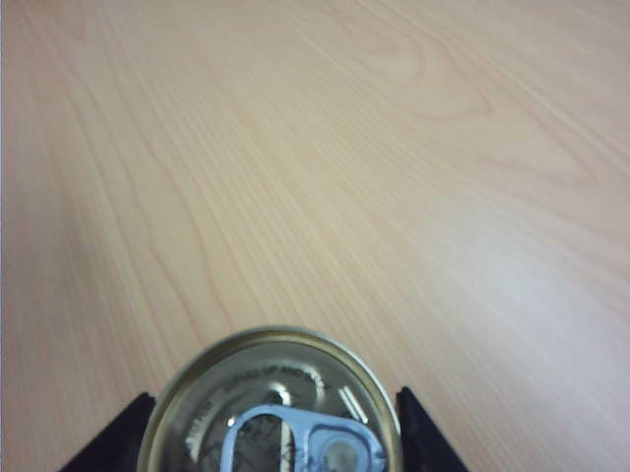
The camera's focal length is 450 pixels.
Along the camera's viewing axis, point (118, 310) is 22.9 centimeters out.
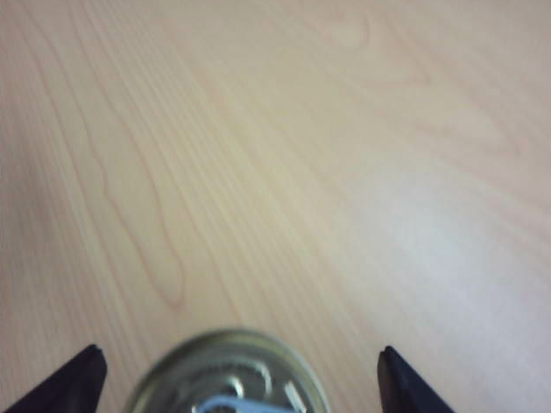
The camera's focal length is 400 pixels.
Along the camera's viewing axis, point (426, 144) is 23.9 centimeters out.
